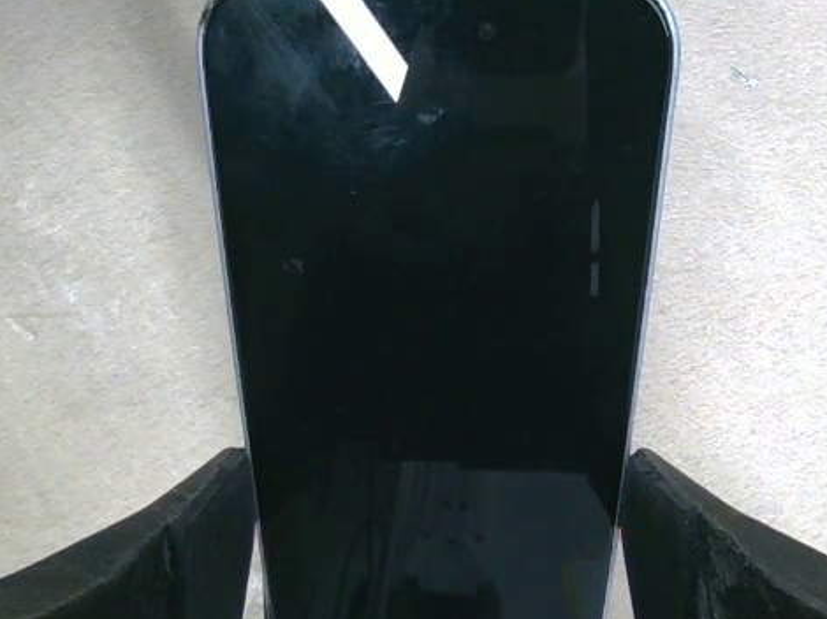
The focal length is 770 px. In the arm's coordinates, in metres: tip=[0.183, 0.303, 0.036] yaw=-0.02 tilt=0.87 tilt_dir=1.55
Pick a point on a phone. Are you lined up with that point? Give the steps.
Phone: at (442, 101)
Where the gripper would land if it went straight down: (440, 464)
Gap right in the picture ≈ 0.002 m
Gap up in the picture ≈ 0.058 m
Picture right, in the arm's axes = (cos(yaw), sin(yaw)) = (cos(-0.02), sin(-0.02)) = (1.000, -0.020)
Picture up, in the arm's axes = (-sin(yaw), cos(yaw)) = (0.020, 1.000)
Move = gap right · picture right + gap up · picture up = 0.002 · (1.000, -0.020) + 0.058 · (0.020, 1.000) = (0.003, 0.058) m
New position = tip + move = (0.183, 0.303) + (0.003, 0.058) = (0.186, 0.361) m
Length of the move = √(0.003² + 0.058²) = 0.058 m
Lined up (within 0.02 m)? 0.058 ≥ 0.02, so no
